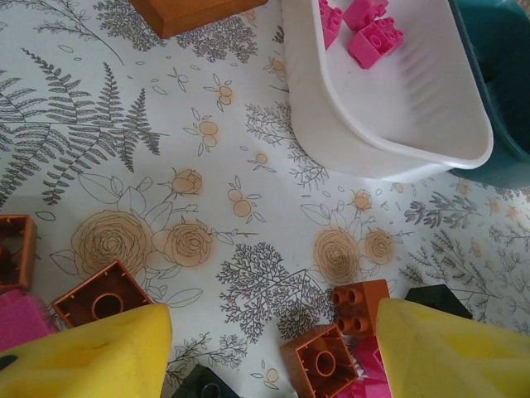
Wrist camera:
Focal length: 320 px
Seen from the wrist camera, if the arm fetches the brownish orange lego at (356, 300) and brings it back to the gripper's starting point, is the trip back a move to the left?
yes
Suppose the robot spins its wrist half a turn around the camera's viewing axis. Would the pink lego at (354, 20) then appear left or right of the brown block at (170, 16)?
left
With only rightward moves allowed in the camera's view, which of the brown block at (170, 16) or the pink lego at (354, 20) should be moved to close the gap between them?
the brown block
